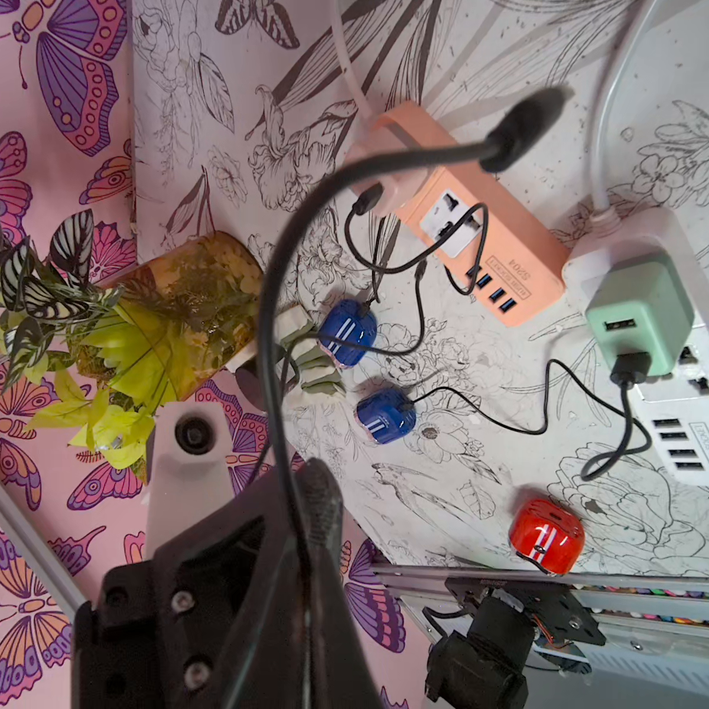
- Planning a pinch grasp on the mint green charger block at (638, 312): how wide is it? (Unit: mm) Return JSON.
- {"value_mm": 48}
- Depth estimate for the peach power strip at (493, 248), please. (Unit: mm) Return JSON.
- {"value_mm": 255}
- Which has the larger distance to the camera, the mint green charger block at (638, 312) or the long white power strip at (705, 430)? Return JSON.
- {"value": "long white power strip"}
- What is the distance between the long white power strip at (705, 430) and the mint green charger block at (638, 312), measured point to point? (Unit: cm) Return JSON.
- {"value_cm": 11.1}
